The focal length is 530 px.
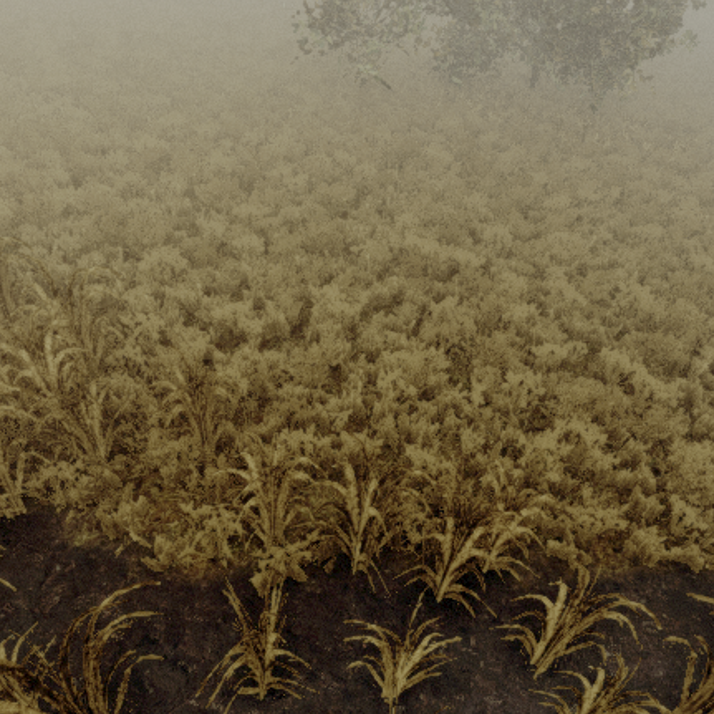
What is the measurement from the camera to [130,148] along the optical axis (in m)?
12.0

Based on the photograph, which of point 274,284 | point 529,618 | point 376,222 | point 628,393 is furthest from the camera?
point 376,222

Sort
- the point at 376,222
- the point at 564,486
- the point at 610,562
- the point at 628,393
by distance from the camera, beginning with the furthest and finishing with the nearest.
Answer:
the point at 376,222, the point at 628,393, the point at 564,486, the point at 610,562

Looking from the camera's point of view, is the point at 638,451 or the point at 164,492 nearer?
the point at 164,492

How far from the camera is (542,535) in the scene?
5.52 m

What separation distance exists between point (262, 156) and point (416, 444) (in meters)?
8.20

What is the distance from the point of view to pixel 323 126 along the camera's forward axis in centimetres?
1430

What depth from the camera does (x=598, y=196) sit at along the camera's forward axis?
463 inches

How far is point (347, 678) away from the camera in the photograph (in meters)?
4.51

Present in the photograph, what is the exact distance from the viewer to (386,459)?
6189 mm

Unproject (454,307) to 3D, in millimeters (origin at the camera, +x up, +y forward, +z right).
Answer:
(798, 8228, 1574)

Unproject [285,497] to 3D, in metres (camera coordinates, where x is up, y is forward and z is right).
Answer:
(-1.23, 4.83, -0.60)

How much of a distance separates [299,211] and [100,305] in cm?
406

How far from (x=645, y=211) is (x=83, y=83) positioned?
14.8 metres

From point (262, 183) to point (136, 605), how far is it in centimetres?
805

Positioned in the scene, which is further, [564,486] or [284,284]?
[284,284]

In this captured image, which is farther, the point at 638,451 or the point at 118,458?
the point at 638,451

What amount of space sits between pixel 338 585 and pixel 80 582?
7.35 ft

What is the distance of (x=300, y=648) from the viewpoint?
4.66m

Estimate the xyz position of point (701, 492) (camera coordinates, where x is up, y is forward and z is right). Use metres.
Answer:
(-1.53, 5.67, 3.91)

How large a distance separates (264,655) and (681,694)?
129 inches

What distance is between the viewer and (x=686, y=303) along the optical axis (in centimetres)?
796

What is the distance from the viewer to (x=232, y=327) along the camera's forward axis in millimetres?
7542
